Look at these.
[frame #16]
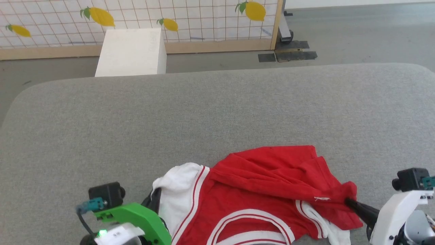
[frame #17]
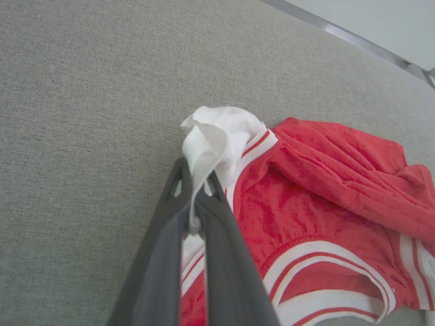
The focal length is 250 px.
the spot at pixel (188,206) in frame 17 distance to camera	0.081 meters
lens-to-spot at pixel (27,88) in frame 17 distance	0.162 meters
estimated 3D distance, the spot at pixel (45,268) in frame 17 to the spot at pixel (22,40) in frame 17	0.173 meters
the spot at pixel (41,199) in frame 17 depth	0.147 meters
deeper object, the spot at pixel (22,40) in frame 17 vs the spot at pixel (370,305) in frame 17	the spot at pixel (370,305) in frame 17
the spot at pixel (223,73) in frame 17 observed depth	0.259 meters
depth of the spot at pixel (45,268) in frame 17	0.139 meters
